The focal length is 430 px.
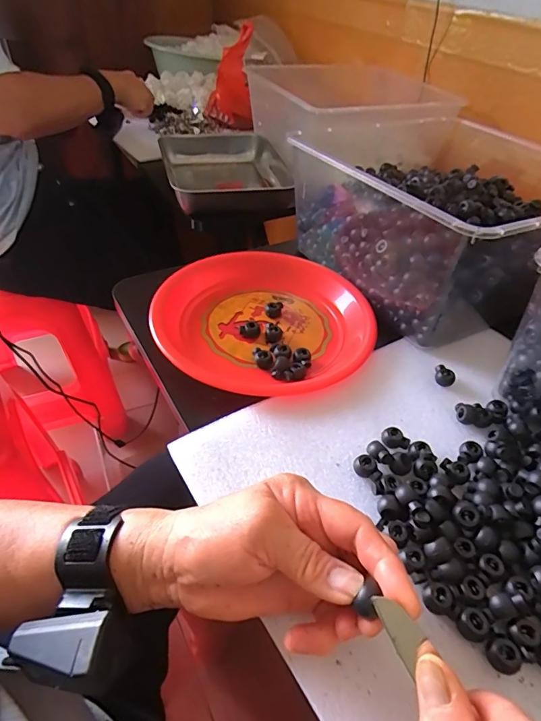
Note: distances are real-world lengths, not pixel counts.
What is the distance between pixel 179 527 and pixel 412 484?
17.4 centimetres

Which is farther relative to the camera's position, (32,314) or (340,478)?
(32,314)

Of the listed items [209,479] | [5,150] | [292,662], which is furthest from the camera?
[5,150]

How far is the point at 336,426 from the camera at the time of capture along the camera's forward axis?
365 mm

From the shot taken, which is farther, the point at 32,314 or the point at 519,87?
the point at 32,314

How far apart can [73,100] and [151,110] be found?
26.4 cm

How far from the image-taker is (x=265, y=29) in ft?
3.425

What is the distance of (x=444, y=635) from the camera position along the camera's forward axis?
0.257 metres

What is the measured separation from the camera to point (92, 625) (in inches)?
8.91

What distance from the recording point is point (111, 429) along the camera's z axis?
1123 millimetres

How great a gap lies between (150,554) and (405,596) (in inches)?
5.51

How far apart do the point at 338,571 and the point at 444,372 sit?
248 mm

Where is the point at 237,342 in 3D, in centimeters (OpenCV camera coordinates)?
(-3.4, -1.8, 44.0)

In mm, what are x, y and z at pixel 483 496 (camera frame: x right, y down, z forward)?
(156, 100, 312)

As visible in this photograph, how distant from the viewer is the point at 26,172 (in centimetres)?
79.4

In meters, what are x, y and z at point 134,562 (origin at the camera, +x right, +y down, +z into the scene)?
(-0.079, 0.118, 0.248)

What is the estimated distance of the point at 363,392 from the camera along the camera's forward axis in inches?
15.71

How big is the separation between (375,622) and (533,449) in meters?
0.216

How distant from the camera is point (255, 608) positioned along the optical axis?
0.243m

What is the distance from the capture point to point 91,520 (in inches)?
10.52

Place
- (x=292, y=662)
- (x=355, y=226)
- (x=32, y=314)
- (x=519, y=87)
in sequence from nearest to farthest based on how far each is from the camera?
(x=292, y=662) < (x=355, y=226) < (x=519, y=87) < (x=32, y=314)

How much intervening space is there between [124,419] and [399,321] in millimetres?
871
